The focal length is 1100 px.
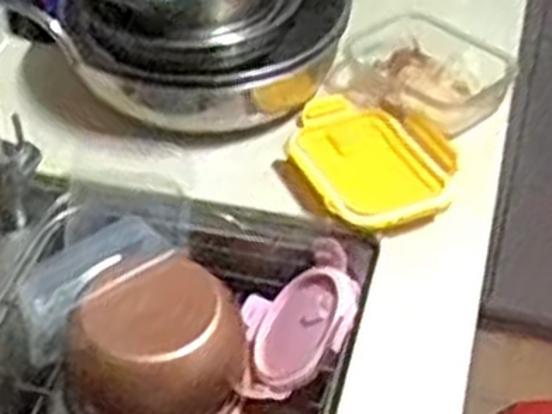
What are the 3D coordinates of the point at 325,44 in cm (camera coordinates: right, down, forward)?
(4.7, -15.4, 104.1)

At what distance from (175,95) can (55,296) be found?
9.09 inches

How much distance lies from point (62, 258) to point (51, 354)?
89 mm

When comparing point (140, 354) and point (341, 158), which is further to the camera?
point (341, 158)

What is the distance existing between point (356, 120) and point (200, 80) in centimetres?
16.3

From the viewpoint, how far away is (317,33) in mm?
1038

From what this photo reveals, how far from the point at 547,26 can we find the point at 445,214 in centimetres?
54.4

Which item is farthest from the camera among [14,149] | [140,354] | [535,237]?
[535,237]

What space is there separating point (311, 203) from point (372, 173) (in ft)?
0.29

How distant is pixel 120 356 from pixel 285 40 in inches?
13.42

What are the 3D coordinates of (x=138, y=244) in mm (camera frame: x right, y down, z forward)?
(-124, 34, 986)

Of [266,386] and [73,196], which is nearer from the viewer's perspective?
[266,386]

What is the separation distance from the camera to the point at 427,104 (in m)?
1.08

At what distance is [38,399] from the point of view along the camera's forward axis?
0.97 metres

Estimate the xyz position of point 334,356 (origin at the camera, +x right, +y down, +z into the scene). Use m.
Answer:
(0.048, 0.125, 0.921)

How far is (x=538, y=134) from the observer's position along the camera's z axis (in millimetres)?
1642

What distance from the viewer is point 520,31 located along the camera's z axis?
4.880ft

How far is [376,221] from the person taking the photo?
1.01 meters

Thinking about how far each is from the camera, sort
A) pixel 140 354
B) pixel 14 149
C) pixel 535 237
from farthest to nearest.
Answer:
1. pixel 535 237
2. pixel 14 149
3. pixel 140 354

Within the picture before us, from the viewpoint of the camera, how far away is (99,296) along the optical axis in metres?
0.92

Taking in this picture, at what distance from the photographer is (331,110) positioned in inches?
44.01

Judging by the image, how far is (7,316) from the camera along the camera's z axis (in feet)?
3.17
